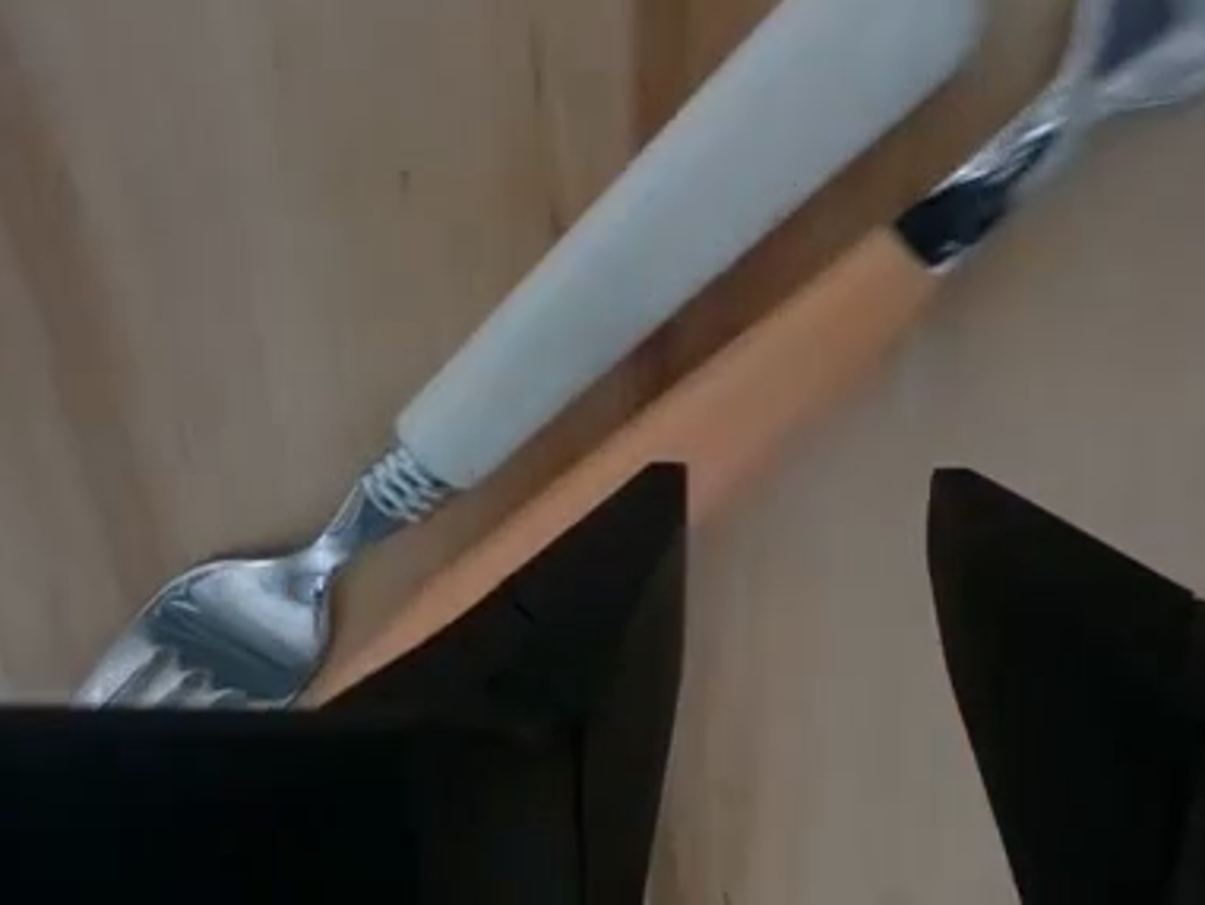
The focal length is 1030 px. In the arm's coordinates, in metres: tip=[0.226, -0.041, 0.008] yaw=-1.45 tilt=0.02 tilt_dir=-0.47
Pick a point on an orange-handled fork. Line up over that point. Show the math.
Orange-handled fork: pixel (808, 337)
Where the gripper would land: (811, 431)
Offset right in the picture ≈ -0.002 m
Offset up in the picture ≈ 0.016 m
Picture right, in the arm's axes = (cos(yaw), sin(yaw)) = (cos(-1.45), sin(-1.45)) = (0.121, -0.993)
Picture up, in the arm's axes = (-sin(yaw), cos(yaw)) = (0.993, 0.121)
Move = offset right × picture right + offset up × picture up = -0.002 × (0.121, -0.993) + 0.016 × (0.993, 0.121) = (0.016, 0.004) m
Goal = tip + move = (0.226, -0.041) + (0.016, 0.004) = (0.242, -0.037) m
Length of the move = √(0.016² + 0.004²) = 0.016 m
Lined up already (within 0.02 m)? 0.016 < 0.02, so yes
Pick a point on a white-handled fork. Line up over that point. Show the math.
White-handled fork: pixel (700, 213)
Where the gripper would land: (811, 431)
Offset right in the picture ≈ -0.014 m
Offset up in the picture ≈ 0.030 m
Picture right, in the arm's axes = (cos(yaw), sin(yaw)) = (cos(-1.45), sin(-1.45)) = (0.121, -0.993)
Picture up, in the arm's axes = (-sin(yaw), cos(yaw)) = (0.993, 0.121)
Move = offset right × picture right + offset up × picture up = -0.014 × (0.121, -0.993) + 0.030 × (0.993, 0.121) = (0.028, 0.018) m
Goal = tip + move = (0.226, -0.041) + (0.028, 0.018) = (0.254, -0.023) m
Length of the move = √(0.028² + 0.018²) = 0.033 m
Lined up already (within 0.02 m)? 0.033 ≥ 0.02, so no
